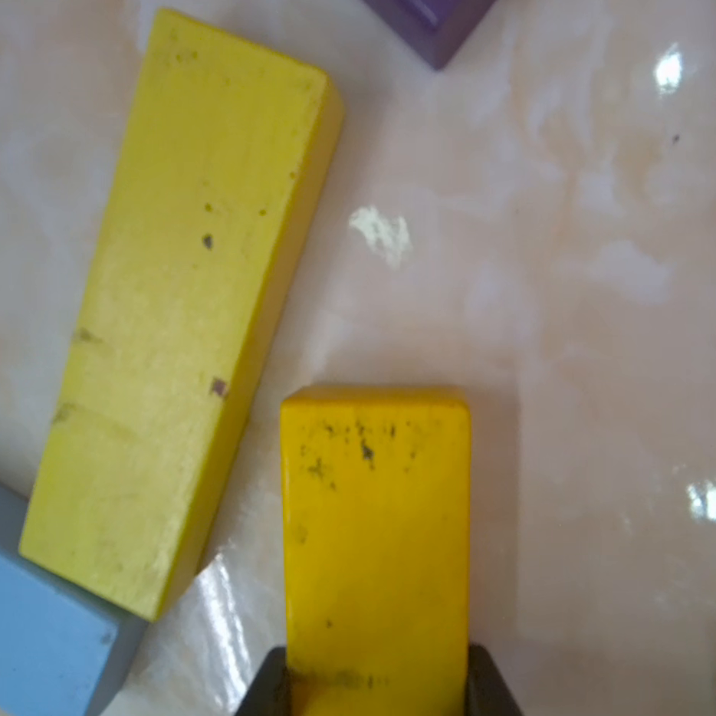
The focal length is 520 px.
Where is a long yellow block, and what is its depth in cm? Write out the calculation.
Position in the image: (237, 112)
Endpoints: (98, 594), (255, 44)
Apparent size = √((255 - 98)² + (594 - 44)²) = 572 px
Physical size ≈ 9.2 cm
Depth = focal length × physical size / apparent size = 520 × 9.2 / 572 = 8.4 cm
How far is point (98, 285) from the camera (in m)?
0.088
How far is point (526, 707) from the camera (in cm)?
10.2
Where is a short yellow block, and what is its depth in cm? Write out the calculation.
Position in the image: (375, 448)
Endpoints: (285, 577), (467, 580)
Apparent size = √((467 - 285)² + (580 - 577)²) = 182 px
Physical size ≈ 2.9 cm
Depth = focal length × physical size / apparent size = 520 × 2.9 / 182 = 8.3 cm
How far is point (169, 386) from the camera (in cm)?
8.9
